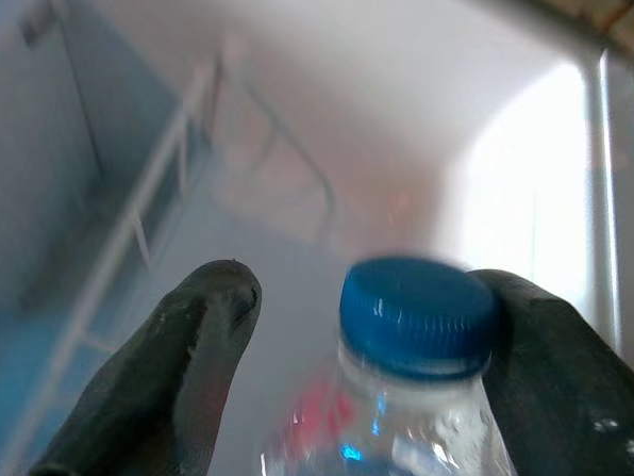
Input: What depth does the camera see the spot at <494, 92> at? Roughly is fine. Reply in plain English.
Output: The range from the camera to the spot at <494, 92> is 0.24 m.
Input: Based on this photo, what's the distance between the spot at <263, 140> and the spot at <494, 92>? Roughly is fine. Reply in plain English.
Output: Going straight from the spot at <263, 140> to the spot at <494, 92> covers 0.17 m.
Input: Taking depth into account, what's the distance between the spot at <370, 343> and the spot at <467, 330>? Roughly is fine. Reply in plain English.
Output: The estimated distance from the spot at <467, 330> to the spot at <370, 343> is 0.02 m.
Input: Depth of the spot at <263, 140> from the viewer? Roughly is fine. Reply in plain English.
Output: Seen from the camera, the spot at <263, 140> lies at a depth of 0.34 m.
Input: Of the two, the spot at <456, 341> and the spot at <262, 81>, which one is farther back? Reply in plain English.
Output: Between the spot at <456, 341> and the spot at <262, 81>, the object deeper in the scene is the spot at <262, 81>.
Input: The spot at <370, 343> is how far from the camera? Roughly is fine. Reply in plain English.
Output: The camera is separated from the spot at <370, 343> by 0.08 m.
